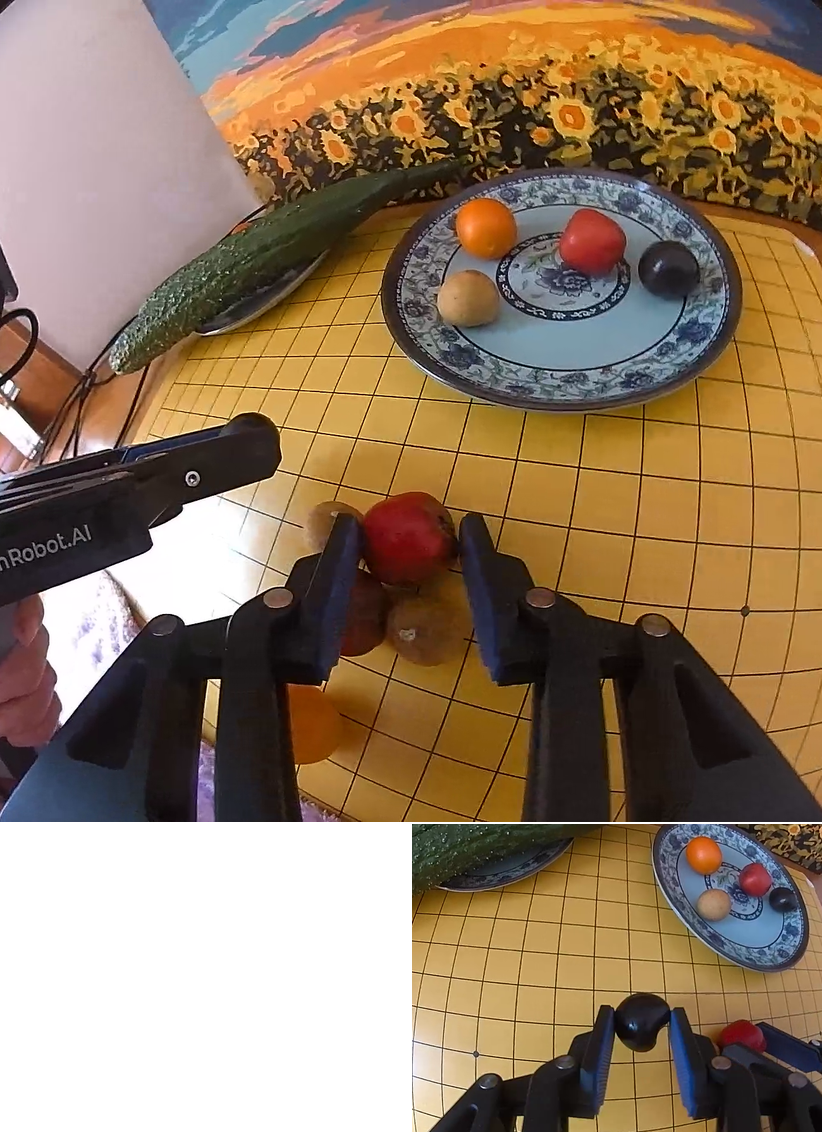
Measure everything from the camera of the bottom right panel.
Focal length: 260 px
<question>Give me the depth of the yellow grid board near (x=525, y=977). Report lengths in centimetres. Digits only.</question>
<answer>14.5</answer>
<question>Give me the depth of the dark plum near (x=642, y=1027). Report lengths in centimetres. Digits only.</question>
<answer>11.0</answer>
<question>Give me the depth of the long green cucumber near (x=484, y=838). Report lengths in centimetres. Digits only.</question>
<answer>12.4</answer>
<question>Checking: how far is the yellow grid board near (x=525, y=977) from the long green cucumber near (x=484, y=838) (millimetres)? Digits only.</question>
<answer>90</answer>
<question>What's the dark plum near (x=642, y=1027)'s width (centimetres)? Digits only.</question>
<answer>2.3</answer>
